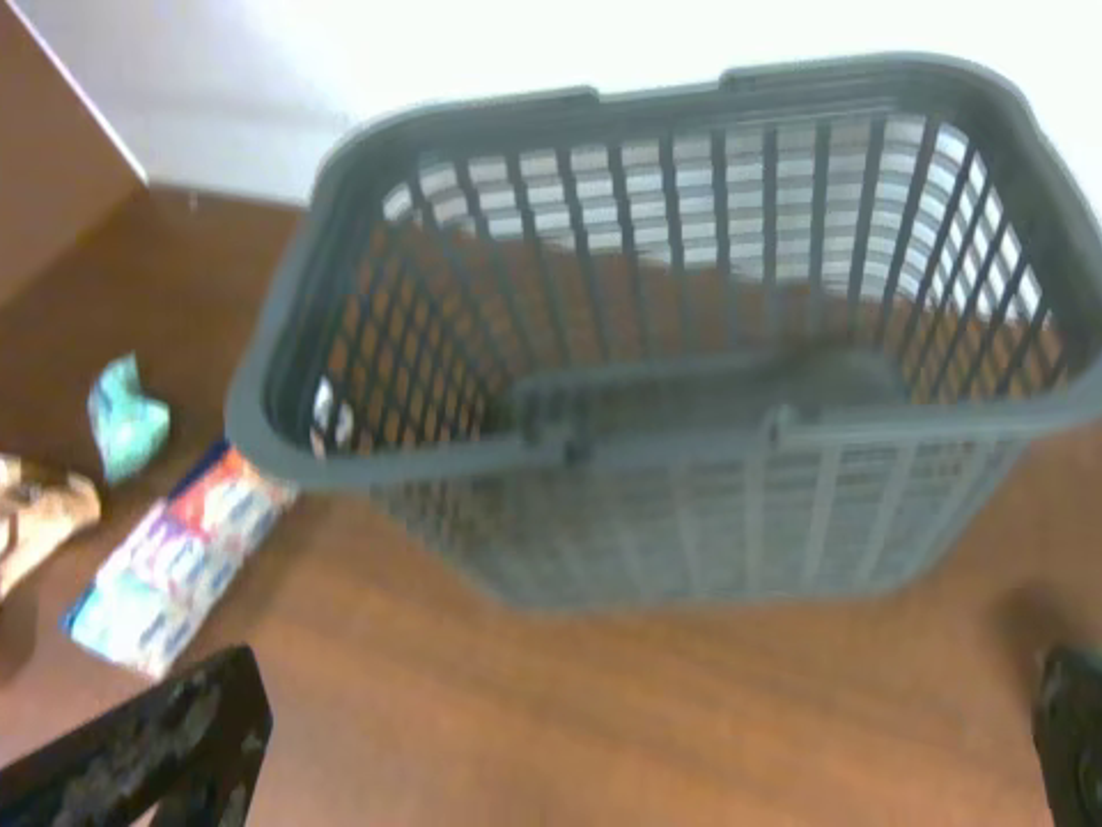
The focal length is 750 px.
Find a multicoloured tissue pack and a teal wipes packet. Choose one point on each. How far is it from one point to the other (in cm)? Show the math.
Multicoloured tissue pack: pixel (136, 619), depth ≈ 54.8 cm
Teal wipes packet: pixel (129, 416), depth ≈ 68.1 cm
Gap across the image ≈ 18.0 cm
Depth gap = 68.1 - 54.8 = 13.3 cm
Distance = √(gap across the image² + depth gap²) = √(18.0² + 13.3²) = 22.4 cm
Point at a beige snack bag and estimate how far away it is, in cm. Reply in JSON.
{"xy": [28, 504], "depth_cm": 64.7}
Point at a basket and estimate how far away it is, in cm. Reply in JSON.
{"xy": [692, 325], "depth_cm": 64.5}
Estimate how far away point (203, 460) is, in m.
0.629
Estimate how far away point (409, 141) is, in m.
0.497
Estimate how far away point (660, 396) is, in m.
0.655
